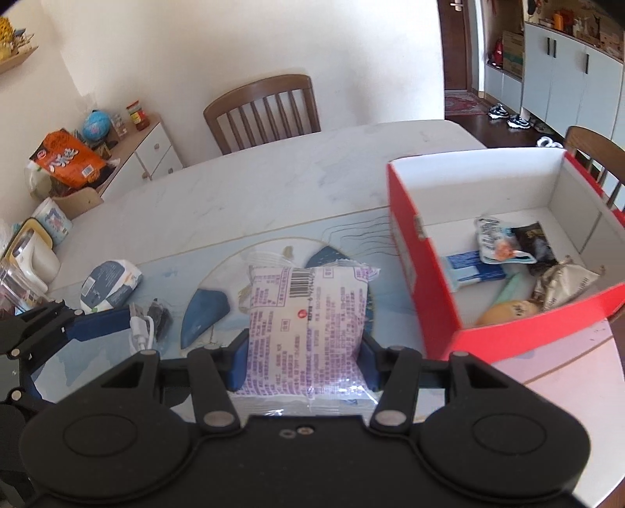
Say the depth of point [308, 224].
about 42.6 cm
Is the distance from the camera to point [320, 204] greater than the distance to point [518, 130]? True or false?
false
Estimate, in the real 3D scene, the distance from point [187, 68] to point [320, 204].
about 102.6 cm
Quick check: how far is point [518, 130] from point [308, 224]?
about 250.1 cm
